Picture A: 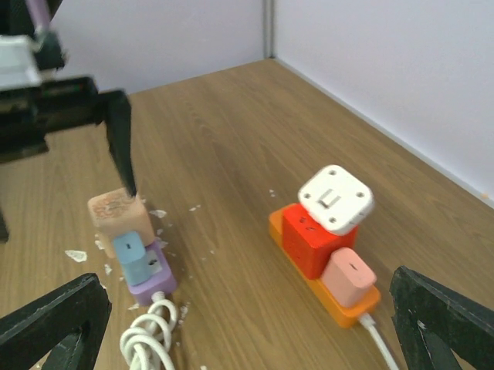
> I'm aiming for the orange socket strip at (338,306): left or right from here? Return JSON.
{"value": "right"}
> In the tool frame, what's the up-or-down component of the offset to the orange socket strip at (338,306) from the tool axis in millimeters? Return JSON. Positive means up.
{"up_mm": -176}
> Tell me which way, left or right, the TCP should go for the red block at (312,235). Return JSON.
{"value": "right"}
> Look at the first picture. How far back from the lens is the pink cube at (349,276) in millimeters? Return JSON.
{"value_mm": 284}
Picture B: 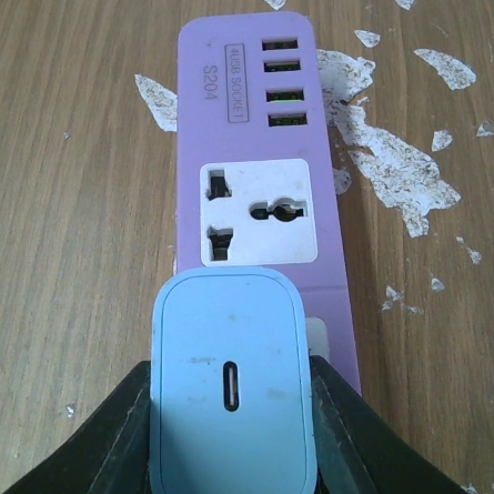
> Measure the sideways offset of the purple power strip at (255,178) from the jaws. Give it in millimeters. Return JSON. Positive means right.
{"right_mm": 8}
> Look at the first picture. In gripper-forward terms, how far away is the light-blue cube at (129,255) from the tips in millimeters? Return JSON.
{"value_mm": 179}
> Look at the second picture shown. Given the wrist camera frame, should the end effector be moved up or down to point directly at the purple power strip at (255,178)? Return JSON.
{"value": "up"}
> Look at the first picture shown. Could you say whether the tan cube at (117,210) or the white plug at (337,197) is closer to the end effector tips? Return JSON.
{"value": "white plug"}
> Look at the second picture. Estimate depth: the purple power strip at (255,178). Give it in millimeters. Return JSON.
{"value_mm": 134}
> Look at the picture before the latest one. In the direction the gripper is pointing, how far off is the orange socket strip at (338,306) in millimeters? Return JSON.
{"value_mm": 151}
